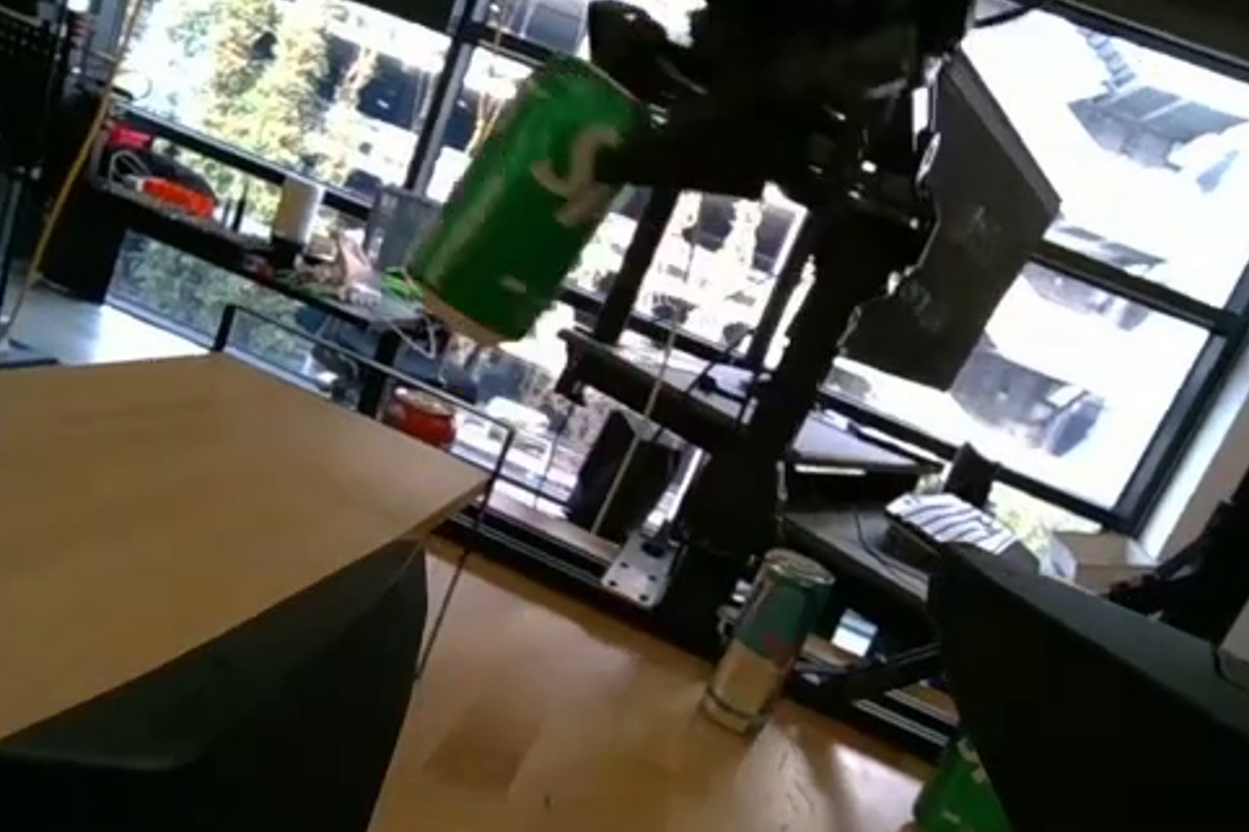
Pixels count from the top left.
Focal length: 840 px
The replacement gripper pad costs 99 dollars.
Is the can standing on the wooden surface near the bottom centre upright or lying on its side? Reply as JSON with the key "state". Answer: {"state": "upright"}
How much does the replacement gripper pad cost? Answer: 99 dollars
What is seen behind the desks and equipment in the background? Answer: Large windows
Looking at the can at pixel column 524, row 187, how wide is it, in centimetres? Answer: 6.0
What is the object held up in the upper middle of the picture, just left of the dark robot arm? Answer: A green can
